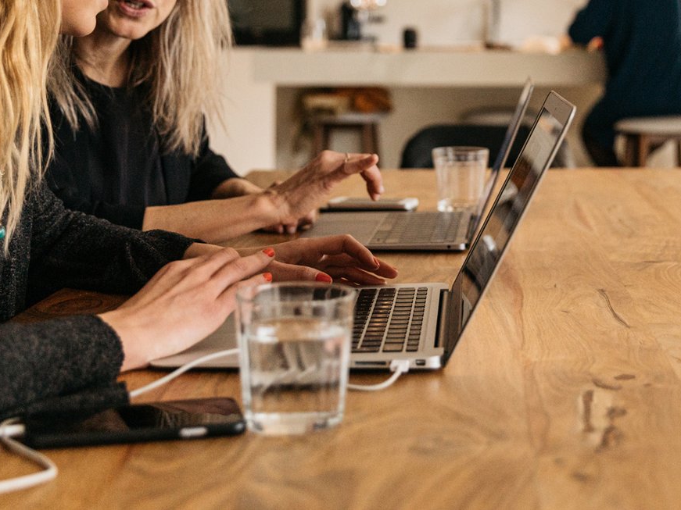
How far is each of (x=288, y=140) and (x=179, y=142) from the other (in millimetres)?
4107

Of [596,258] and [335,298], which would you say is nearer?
[335,298]

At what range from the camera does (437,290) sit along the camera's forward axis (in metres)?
1.06

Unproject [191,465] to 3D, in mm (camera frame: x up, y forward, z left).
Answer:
(-135, 625, 95)

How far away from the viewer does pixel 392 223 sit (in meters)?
1.58

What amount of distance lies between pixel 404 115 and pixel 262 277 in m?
5.03

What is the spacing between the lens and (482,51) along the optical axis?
4.71 m

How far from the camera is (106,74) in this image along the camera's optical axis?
183 centimetres

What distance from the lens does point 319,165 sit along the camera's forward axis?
1.55 meters

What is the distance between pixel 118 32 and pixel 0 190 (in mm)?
748

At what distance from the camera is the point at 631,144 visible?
15.1ft

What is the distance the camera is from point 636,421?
69 cm

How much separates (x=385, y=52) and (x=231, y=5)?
1.01m

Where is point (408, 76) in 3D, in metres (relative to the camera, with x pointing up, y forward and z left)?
(0.85, 4.60, -0.32)

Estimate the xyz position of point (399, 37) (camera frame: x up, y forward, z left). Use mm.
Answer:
(1360, 6055, -366)

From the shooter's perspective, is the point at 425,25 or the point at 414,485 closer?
the point at 414,485

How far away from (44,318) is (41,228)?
0.28 meters

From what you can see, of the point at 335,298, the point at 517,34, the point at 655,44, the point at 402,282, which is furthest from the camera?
the point at 517,34

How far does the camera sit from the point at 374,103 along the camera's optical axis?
18.2ft

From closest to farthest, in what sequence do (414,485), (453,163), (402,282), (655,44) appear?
(414,485)
(402,282)
(453,163)
(655,44)

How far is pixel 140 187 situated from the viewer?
1.87 m

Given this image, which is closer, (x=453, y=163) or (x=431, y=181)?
(x=453, y=163)

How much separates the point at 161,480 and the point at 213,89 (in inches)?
57.9
